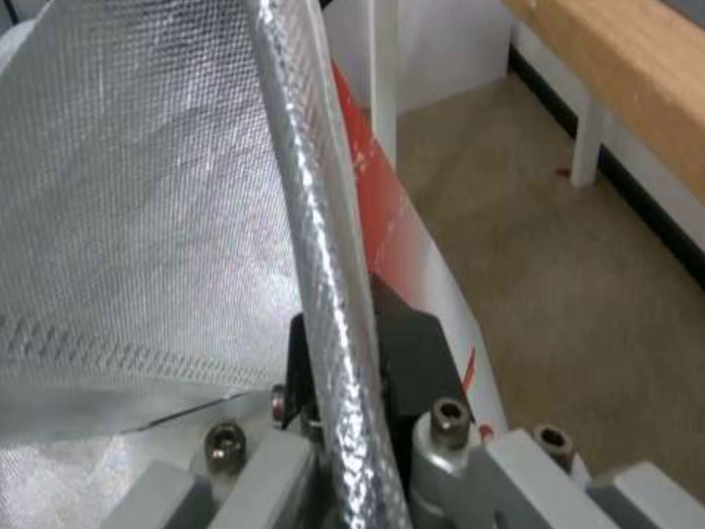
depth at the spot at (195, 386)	0.184 m.
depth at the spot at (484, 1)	1.455 m.
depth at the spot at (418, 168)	1.398 m.
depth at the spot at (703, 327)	0.992 m.
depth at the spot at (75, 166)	0.150 m.
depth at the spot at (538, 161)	1.335 m.
